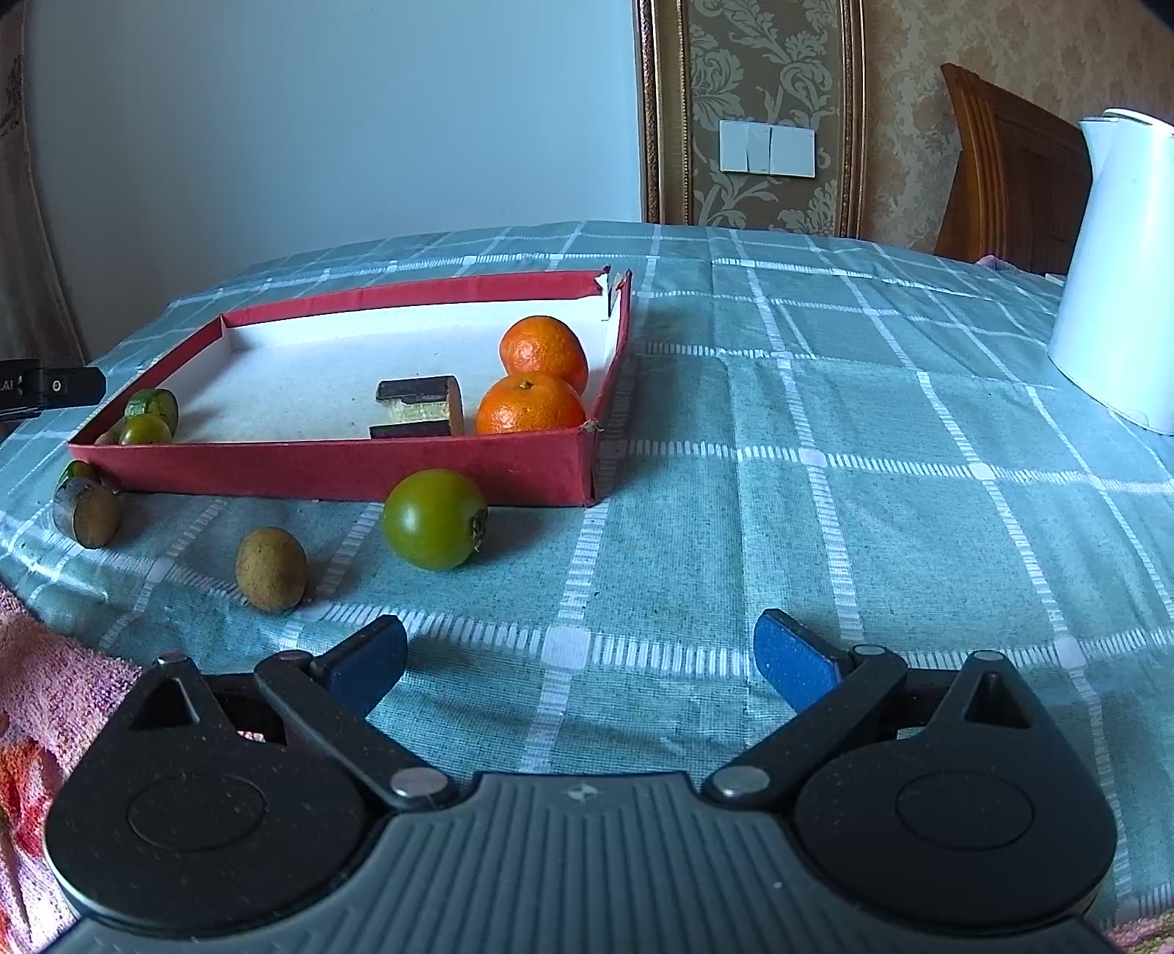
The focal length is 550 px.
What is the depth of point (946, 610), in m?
0.154
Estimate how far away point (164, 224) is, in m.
0.732
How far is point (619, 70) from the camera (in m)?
0.692
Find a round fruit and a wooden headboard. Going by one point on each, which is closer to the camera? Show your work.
Round fruit: at (434, 514), depth ≈ 16.8 cm
Wooden headboard: at (996, 207), depth ≈ 70.8 cm
Comparison: 16.8 < 70.8
Closer: round fruit
